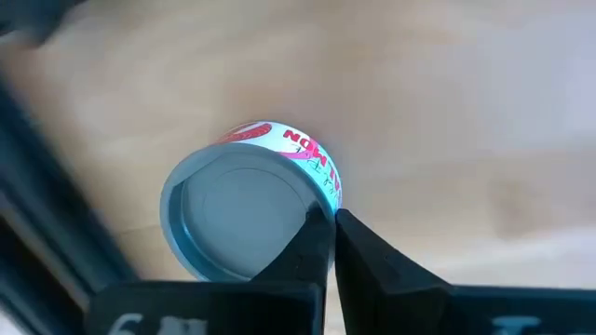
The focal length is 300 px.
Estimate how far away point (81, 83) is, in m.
0.125
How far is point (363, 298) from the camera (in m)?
0.067
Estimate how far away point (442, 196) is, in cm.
13.2
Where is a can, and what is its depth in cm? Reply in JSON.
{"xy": [243, 189], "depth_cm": 11.1}
